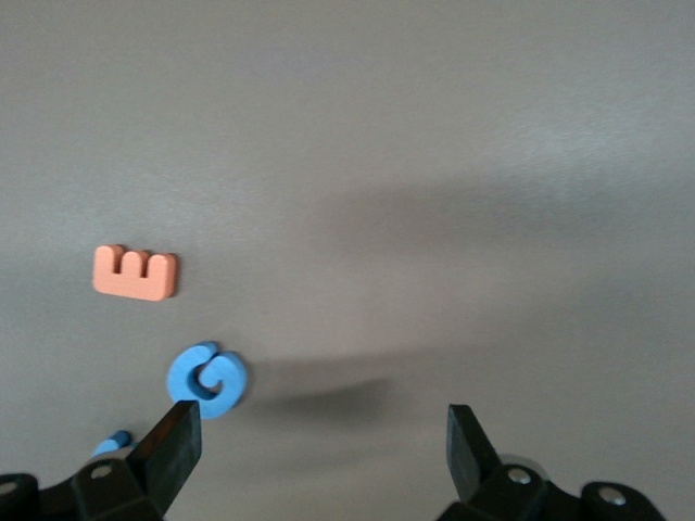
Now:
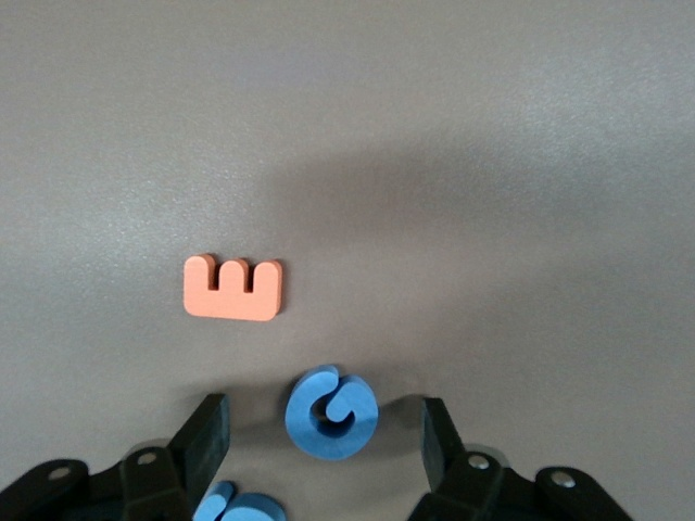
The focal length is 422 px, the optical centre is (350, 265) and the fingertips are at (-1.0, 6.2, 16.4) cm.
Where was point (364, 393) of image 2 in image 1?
[231, 366]
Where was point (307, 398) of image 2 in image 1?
[185, 366]
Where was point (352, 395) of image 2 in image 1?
[221, 367]
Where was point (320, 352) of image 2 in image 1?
[205, 330]
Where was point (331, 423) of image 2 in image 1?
[203, 387]
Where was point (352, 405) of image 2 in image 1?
[220, 375]
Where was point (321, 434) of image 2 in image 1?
[195, 396]
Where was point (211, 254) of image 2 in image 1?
[120, 245]
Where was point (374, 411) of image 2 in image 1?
[240, 382]
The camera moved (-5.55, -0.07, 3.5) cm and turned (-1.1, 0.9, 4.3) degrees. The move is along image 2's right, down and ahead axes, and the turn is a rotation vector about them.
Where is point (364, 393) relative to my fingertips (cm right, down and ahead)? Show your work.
Same point in image 1: (231, 366)
Lens distortion: small
With the camera's turn undone = (231, 366) rotated by (1.1, -0.9, -4.3) degrees = (232, 367)
Shift in x = 232 − 364 = -132 px
Pixels from centre = 232 − 350 = -118 px
Depth = (focal length × move right − pixels from centre × move ahead) ÷ shift = (422 × (-5.55) − (-118) × 3.5) ÷ (-132) = (-2342.1 − (-413)) ÷ (-132) = -1929.1 ÷ (-132) = 14.6 cm
Right of the camera = (x − centre x) × depth ÷ focal length = (364 − 350) × 14.6 ÷ 422 = 0.5 cm
Down from the camera = (y − centre y) × depth ÷ focal length = (393 − 265) × 14.6 ÷ 422 = 4.4 cm
From the fingertips = (right, down, depth) − fingertips = (0.5, 4.4, 14.6) − (-1.0, 6.2, 16.4) = (1.5, -1.8, -1.8) cm
Would closing now pinch that exact spot? no
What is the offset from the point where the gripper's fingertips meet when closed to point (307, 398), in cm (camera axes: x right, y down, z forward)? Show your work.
Same point in image 1: (185, 366)
Lens distortion: small
With the camera's turn undone = (185, 366) rotated by (1.1, -0.9, -4.3) degrees = (186, 370)
Shift in x = 186 − 307 = -121 px
Pixels from centre = 186 − 350 = -164 px
Depth = (focal length × move right − pixels from centre × move ahead) ÷ shift = (422 × (-5.55) − (-164) × 3.5) ÷ (-121) = (-2342.1 − (-574)) ÷ (-121) = -1768.1 ÷ (-121) = 14.6 cm
Right of the camera = (x − centre x) × depth ÷ focal length = (307 − 350) × 14.6 ÷ 422 = -1.5 cm
Down from the camera = (y − centre y) × depth ÷ focal length = (398 − 265) × 14.6 ÷ 422 = 4.6 cm
From the fingertips = (right, down, depth) − fingertips = (-1.5, 4.6, 14.6) − (-1.0, 6.2, 16.4) = (-0.5, -1.6, -1.8) cm
Would closing now pinch that exact spot? maybe
